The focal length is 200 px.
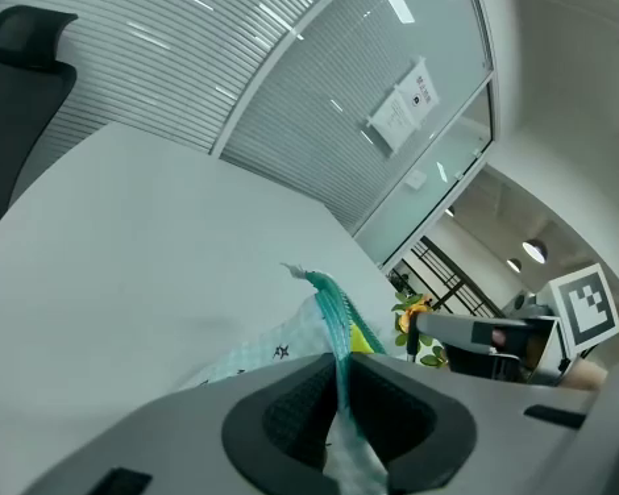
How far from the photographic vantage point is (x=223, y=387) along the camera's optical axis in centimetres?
6.8

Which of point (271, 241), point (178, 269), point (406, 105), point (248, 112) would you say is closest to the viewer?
point (178, 269)

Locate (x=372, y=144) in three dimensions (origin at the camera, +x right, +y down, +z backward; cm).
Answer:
(33.5, -58.9, -101.5)

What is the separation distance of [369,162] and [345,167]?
0.17m

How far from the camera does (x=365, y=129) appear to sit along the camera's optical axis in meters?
0.94

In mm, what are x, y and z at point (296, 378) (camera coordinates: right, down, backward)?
(-7, 56, -76)

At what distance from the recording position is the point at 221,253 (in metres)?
0.35

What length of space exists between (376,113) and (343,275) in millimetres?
860

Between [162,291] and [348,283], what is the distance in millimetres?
429

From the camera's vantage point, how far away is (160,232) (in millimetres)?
301

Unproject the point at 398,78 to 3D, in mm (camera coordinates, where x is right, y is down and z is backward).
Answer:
(413, -871, -773)

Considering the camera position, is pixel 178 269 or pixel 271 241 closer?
pixel 178 269

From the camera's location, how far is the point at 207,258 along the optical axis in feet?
1.06

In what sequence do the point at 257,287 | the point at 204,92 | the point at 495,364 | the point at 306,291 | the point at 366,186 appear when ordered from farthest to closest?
1. the point at 366,186
2. the point at 204,92
3. the point at 306,291
4. the point at 257,287
5. the point at 495,364

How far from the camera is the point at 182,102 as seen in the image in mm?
547

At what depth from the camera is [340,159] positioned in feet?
3.31

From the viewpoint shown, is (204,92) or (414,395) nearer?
(414,395)

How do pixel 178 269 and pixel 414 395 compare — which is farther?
pixel 178 269

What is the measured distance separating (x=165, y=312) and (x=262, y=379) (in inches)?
8.23

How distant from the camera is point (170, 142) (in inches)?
23.03

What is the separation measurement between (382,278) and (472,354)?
0.60m

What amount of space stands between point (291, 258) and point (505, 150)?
2.76 meters

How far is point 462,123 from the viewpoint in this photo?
133.9 cm
